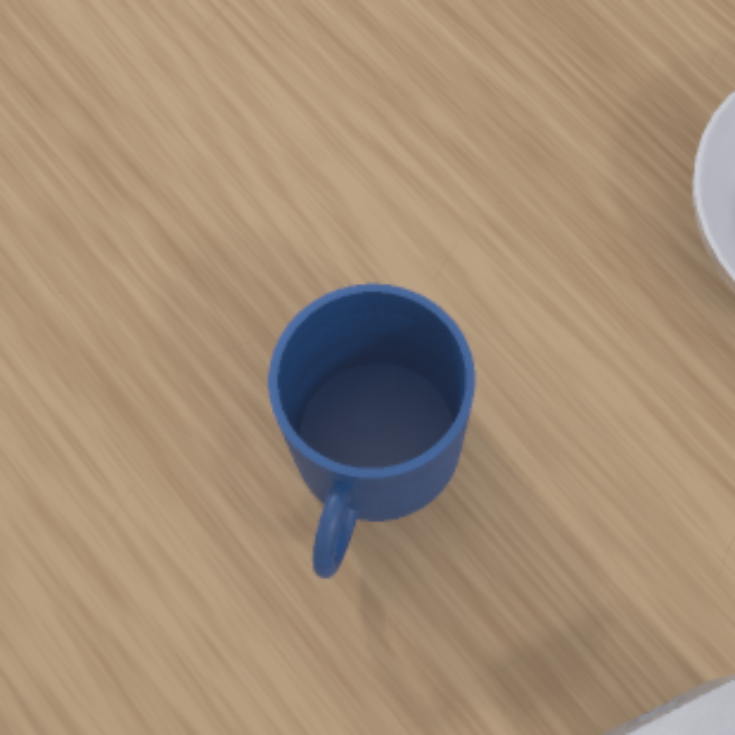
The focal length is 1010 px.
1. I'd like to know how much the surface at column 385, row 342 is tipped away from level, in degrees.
89
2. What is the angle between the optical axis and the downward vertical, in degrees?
21
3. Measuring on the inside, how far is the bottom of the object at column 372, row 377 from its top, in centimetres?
8.9
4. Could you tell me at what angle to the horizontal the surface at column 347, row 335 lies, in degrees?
89
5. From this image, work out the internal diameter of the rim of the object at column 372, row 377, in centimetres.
8.4
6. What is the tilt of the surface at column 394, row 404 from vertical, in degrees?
90
